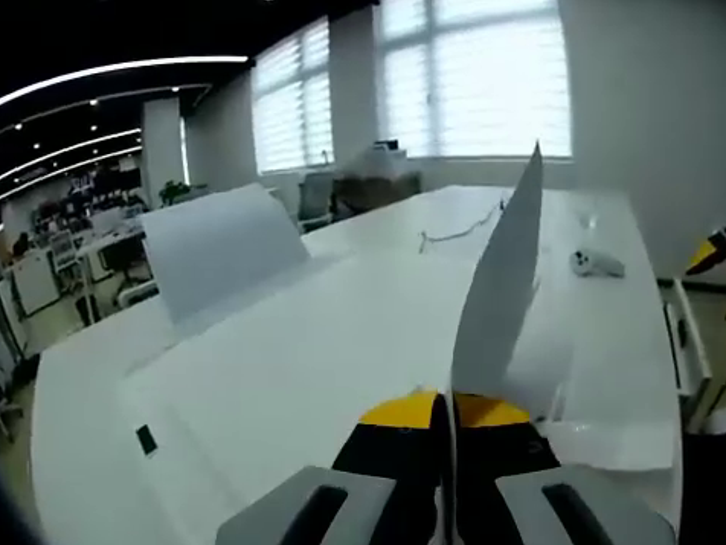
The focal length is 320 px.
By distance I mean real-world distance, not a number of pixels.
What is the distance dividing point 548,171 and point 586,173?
297mm

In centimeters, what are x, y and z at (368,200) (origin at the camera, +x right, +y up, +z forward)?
(3.6, 57.7, 256.8)

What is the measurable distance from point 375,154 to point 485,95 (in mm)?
999

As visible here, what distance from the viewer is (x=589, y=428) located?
22.5 cm

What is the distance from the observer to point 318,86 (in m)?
3.146

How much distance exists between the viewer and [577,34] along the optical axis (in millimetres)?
1437

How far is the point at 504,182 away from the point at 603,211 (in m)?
1.322

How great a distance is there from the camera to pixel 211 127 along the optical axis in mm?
4921

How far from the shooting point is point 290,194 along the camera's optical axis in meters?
3.844

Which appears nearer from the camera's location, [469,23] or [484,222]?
[484,222]

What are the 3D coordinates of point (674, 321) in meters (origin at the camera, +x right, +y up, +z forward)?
(0.658, -0.130, 0.444)

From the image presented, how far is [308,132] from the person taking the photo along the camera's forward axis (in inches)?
135.77

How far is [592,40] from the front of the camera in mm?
1383

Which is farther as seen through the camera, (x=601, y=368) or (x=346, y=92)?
(x=346, y=92)

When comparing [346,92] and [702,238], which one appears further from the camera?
[346,92]

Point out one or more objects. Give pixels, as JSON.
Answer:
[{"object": "paper", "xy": [508, 287]}]

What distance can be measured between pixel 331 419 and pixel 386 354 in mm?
71

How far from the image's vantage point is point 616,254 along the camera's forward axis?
646 millimetres
